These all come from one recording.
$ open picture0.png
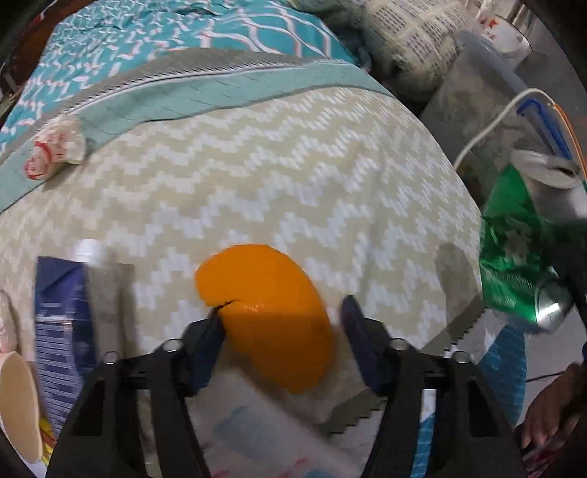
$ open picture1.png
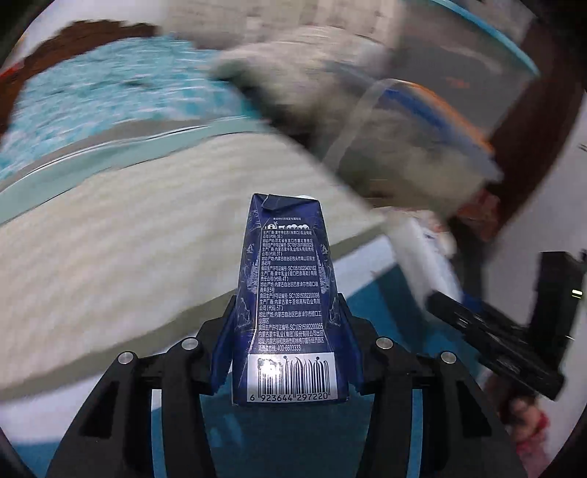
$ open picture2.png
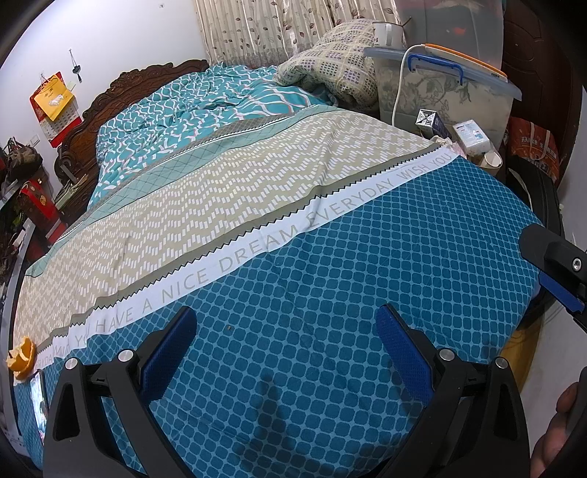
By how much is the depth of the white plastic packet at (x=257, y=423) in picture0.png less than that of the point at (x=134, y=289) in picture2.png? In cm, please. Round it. 14
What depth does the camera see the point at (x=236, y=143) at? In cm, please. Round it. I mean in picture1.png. 35
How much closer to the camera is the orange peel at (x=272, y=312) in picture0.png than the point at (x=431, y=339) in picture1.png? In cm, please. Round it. 11
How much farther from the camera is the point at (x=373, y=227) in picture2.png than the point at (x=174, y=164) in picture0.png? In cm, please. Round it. 8
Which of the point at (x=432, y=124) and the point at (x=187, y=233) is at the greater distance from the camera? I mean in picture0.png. point at (x=432, y=124)
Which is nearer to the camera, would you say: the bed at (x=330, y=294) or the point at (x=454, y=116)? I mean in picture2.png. bed at (x=330, y=294)
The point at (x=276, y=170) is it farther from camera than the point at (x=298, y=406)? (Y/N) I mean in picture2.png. Y
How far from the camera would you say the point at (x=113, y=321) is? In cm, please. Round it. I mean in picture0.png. 10
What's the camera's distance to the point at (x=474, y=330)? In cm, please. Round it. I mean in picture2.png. 14
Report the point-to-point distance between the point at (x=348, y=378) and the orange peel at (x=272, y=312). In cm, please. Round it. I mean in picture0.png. 7
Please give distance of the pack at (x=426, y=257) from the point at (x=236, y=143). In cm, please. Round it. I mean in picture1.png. 33
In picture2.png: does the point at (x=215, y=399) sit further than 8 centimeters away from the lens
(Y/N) Y
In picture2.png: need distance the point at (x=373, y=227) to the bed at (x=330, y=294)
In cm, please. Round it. 10
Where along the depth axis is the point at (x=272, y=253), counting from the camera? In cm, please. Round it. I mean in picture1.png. 11
